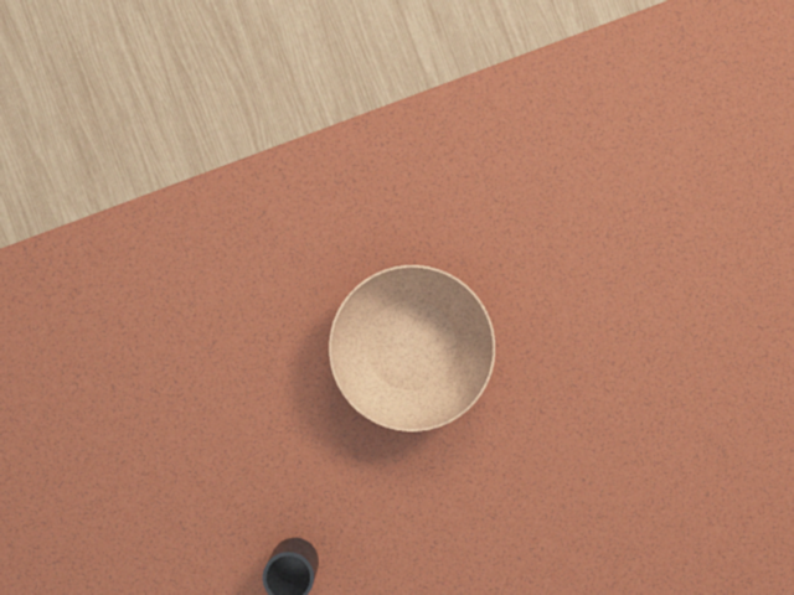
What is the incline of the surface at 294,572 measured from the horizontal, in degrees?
0°
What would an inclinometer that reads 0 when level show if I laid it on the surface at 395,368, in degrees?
0°
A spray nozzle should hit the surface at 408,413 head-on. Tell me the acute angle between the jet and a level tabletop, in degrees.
34°
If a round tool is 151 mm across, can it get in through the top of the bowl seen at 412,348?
nope
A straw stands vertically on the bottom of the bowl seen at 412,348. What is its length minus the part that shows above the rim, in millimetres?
40 mm
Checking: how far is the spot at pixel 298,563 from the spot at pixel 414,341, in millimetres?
176 mm
